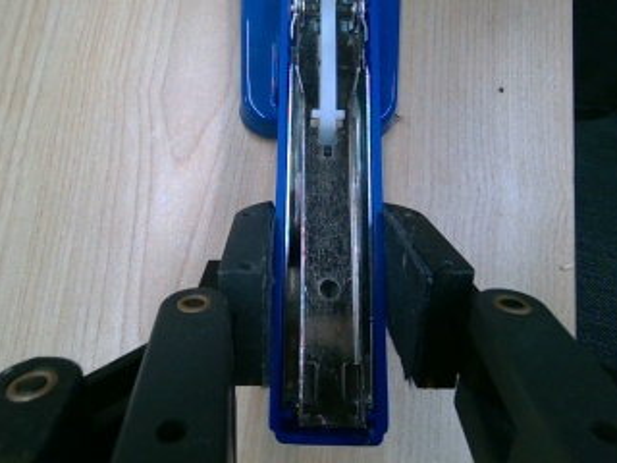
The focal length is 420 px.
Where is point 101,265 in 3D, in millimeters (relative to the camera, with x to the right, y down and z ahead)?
(-64, 10, 125)

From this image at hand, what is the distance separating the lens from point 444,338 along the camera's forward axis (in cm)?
7.5

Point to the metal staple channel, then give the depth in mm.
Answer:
[328,193], 92 mm

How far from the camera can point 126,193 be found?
0.424 feet

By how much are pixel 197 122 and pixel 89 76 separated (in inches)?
1.60

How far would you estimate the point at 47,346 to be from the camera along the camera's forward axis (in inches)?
4.70

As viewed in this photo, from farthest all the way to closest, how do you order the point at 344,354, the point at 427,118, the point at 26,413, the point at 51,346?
1. the point at 427,118
2. the point at 51,346
3. the point at 344,354
4. the point at 26,413

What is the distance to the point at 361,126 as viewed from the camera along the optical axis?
9.4cm

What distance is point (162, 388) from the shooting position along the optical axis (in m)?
0.053

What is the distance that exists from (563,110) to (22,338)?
0.187m

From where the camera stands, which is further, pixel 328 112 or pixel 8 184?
pixel 8 184

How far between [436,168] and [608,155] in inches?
4.60

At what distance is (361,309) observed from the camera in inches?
3.41

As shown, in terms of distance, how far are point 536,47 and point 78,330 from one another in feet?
0.579

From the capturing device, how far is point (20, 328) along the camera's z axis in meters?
0.120

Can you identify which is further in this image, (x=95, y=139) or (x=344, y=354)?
(x=95, y=139)

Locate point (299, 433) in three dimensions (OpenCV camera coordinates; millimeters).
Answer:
(-2, 39, 81)

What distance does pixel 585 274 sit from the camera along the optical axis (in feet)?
0.540
